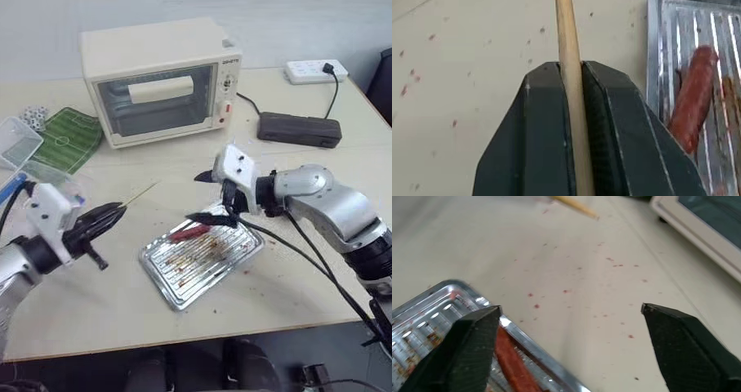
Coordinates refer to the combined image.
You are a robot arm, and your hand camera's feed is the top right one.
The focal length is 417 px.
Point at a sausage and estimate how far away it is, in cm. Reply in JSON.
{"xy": [692, 95], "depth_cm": 22.7}
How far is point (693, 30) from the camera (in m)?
0.279
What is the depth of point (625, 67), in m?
0.260
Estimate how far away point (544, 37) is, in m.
0.290
